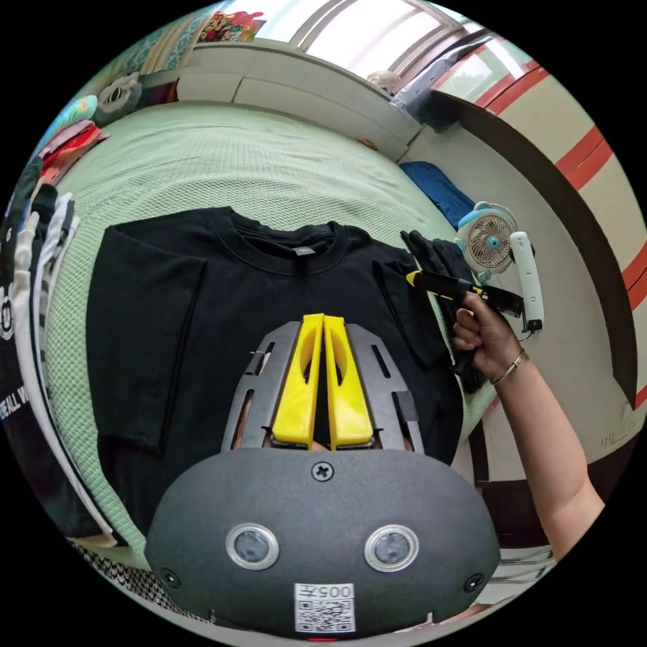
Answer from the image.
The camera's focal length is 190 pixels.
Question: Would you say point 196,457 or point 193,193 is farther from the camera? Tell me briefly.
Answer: I think point 193,193.

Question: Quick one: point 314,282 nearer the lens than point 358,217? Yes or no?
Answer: Yes.

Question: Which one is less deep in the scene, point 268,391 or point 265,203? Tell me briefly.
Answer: Going with point 268,391.

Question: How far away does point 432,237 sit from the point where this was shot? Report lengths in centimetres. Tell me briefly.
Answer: It's roughly 61.8 cm from the lens.

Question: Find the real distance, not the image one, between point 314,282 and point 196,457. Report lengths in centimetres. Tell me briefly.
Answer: I'd say 26.7 cm.

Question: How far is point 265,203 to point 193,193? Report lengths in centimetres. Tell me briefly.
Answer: Around 14.0 cm, point to point.

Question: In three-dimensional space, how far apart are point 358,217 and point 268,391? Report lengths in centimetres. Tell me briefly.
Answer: Straight line: 47.2 cm.

